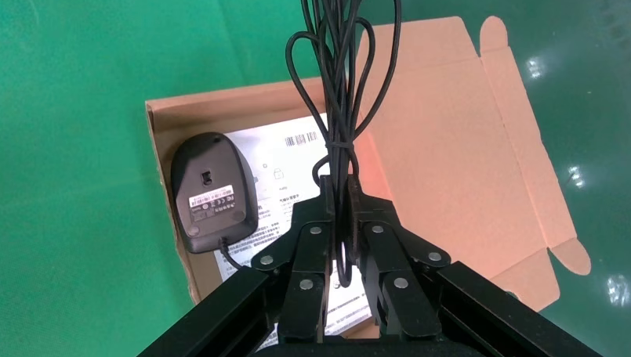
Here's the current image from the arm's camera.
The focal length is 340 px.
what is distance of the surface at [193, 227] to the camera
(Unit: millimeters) 242
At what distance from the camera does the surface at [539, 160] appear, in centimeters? 39.4
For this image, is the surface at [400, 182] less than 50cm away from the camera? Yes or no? yes
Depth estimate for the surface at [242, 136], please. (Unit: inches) 12.2
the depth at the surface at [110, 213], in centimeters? 26.2
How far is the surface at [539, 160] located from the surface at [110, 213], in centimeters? 44.2
